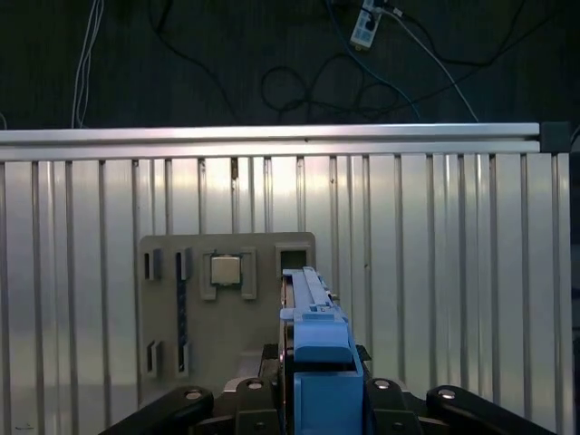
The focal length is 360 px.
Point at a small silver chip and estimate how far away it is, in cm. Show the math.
Position in the image: (227, 274)
Opposite edges: (226, 256), (226, 285)
Size in pixels = 285 - 256 = 29 px
True size ≈ 3.3 cm
Depth = focal length · true size / size in pixels = 360 · 3.3 / 29 = 41.0 cm
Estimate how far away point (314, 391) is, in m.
0.111
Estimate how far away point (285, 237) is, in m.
0.429
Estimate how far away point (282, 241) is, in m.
0.427
